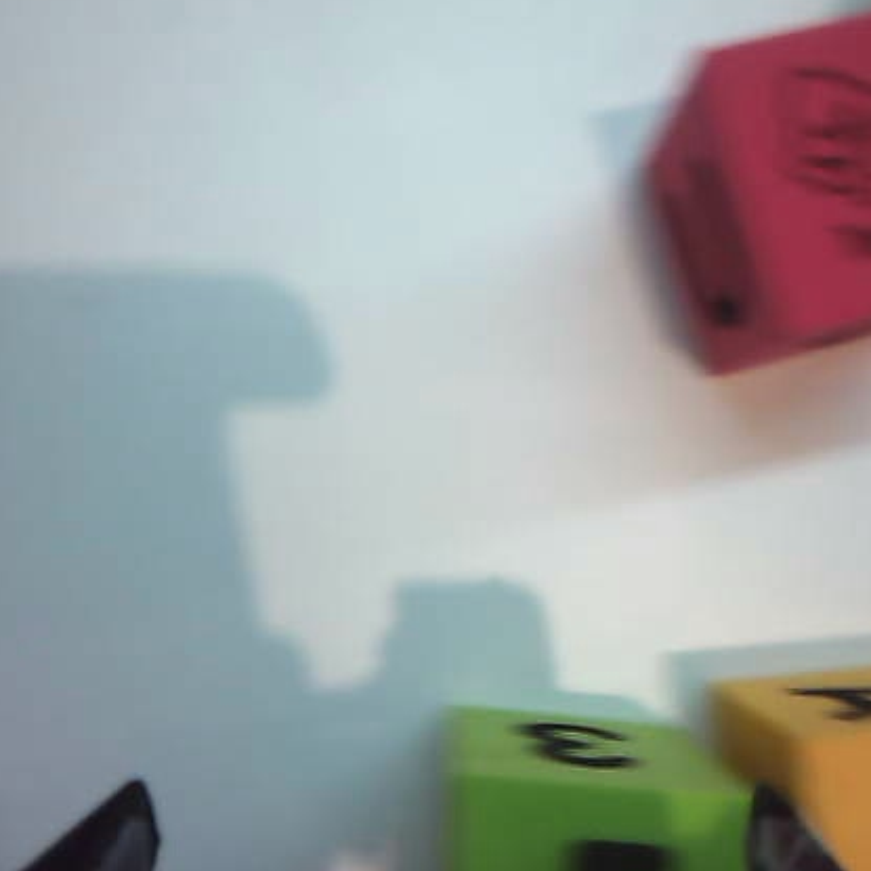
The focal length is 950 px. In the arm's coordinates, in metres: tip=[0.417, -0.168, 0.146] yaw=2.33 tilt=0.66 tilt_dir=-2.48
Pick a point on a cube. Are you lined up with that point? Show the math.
Cube: pixel (840, 194)
Going straight down, the gripper lands at: (451, 693)
Gap right in the picture ≈ 0.062 m
Gap up in the picture ≈ 0.090 m
Picture right, in the arm's axes = (cos(yaw), sin(yaw)) = (cos(2.33), sin(2.33)) = (-0.688, 0.725)
Picture up, in the arm's axes = (-sin(yaw), cos(yaw)) = (-0.725, -0.688)
Move = gap right · picture right + gap up · picture up = 0.062 · (-0.688, 0.725) + 0.090 · (-0.725, -0.688) = (-0.108, -0.017) m
Goal = tip + move = (0.417, -0.168) + (-0.108, -0.017) = (0.309, -0.185) m
Length of the move = √((-0.108)² + (-0.017)²) = 0.109 m
Lined up (within 0.02 m)? 0.109 ≥ 0.02, so no
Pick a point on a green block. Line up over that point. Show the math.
Green block: pixel (588, 825)
Going straight down, the gripper lands at: (451, 693)
Gap right in the picture ≈ 0.022 m
Gap up in the picture ≈ -0.014 m
Picture right, in the arm's axes = (cos(yaw), sin(yaw)) = (cos(2.33), sin(2.33)) = (-0.688, 0.725)
Picture up, in the arm's axes = (-sin(yaw), cos(yaw)) = (-0.725, -0.688)
Move = gap right · picture right + gap up · picture up = 0.022 · (-0.688, 0.725) + (-0.014) · (-0.725, -0.688) = (-0.005, 0.026) m
Goal = tip + move = (0.417, -0.168) + (-0.005, 0.026) = (0.412, -0.142) m
Length of the move = √((-0.005)² + 0.026²) = 0.026 m
Lined up already (within 0.02 m)? 0.026 ≥ 0.02, so no
